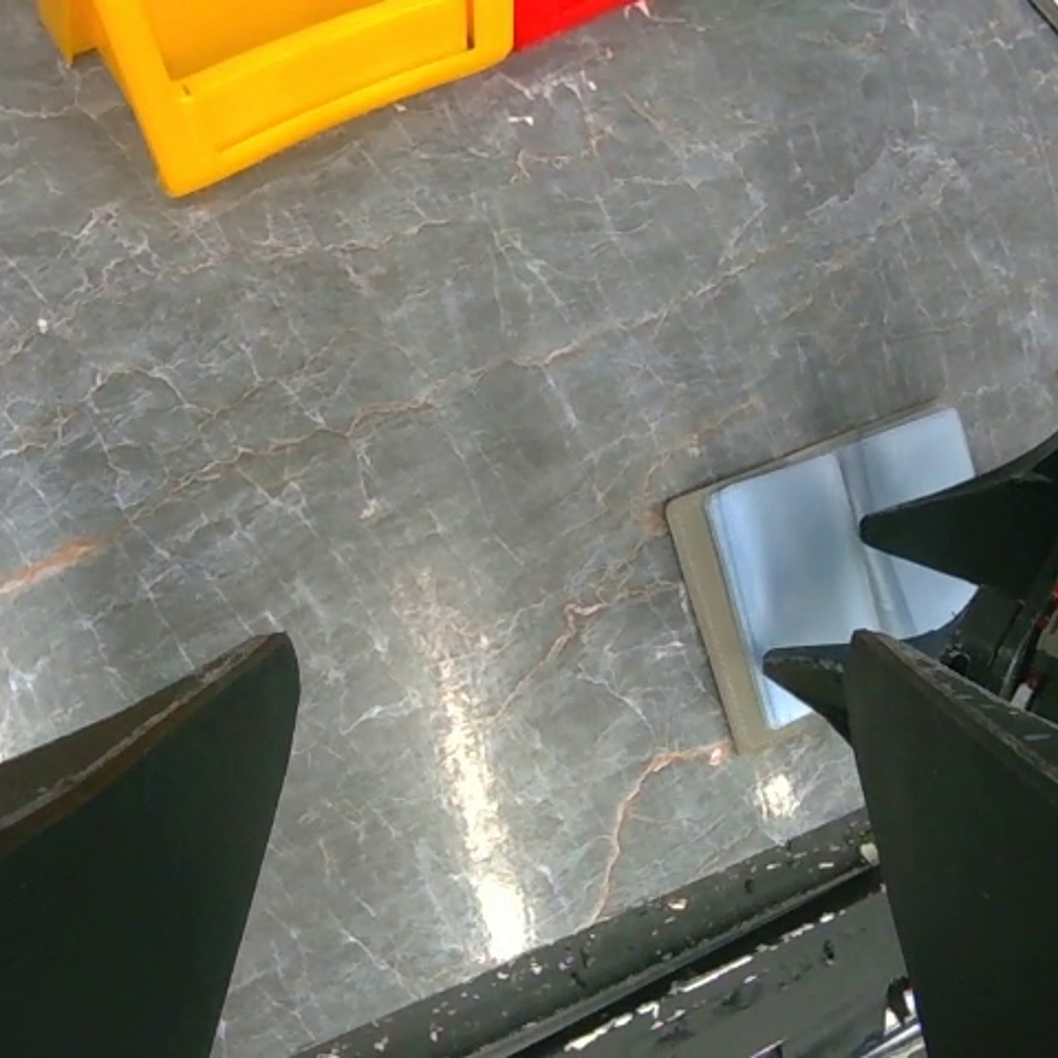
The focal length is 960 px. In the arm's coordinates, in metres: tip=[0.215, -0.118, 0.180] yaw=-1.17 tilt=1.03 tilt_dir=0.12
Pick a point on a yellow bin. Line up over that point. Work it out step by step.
Yellow bin: at (245, 76)
Going straight down, the gripper lands at: (343, 632)
Offset right in the image ≈ -0.041 m
Offset up in the image ≈ 0.148 m
Image right, in the arm's axes = (cos(yaw), sin(yaw)) = (cos(-1.17), sin(-1.17)) = (0.390, -0.921)
Image up, in the arm's axes = (-sin(yaw), cos(yaw)) = (0.921, 0.390)
Move = offset right · image right + offset up · image up = -0.041 · (0.390, -0.921) + 0.148 · (0.921, 0.390) = (0.120, 0.095) m
Goal = tip + move = (0.215, -0.118) + (0.120, 0.095) = (0.335, -0.023) m
Length of the move = √(0.120² + 0.095²) = 0.153 m
Lined up to begin with (within 0.02 m)? 0.153 ≥ 0.02, so no
